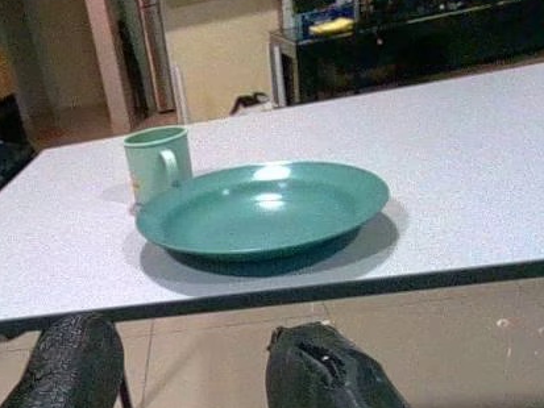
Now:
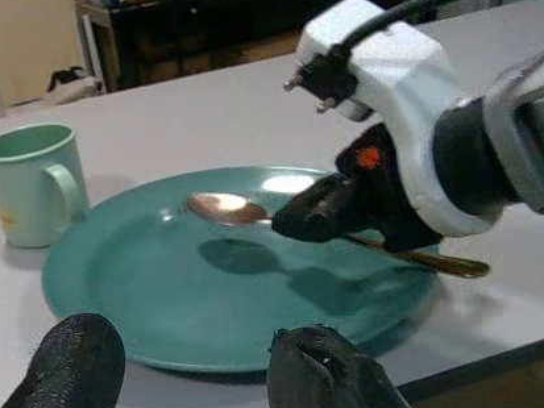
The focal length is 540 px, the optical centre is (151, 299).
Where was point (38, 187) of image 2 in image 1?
[155, 164]
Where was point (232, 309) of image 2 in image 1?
[256, 247]
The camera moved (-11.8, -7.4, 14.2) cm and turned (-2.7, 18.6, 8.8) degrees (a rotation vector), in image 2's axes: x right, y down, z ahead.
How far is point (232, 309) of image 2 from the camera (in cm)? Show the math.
Same point in image 1: (256, 247)
Lens distortion: small
With the camera's turn undone = (256, 247) rotated by (2.7, -18.6, -8.8) degrees = (69, 220)
Parallax in x = 69 - 232 = -163 px
Pixels from centre = 69 - 151 = -82 px
Depth = (focal length · move right - pixels from centre · move ahead) / parallax = (540 · (-11.8) - (-82) · 14.2) / (-163) = (-6372 - (-1164.4)) / (-163) = -5207.6 / (-163) = 31.9 cm
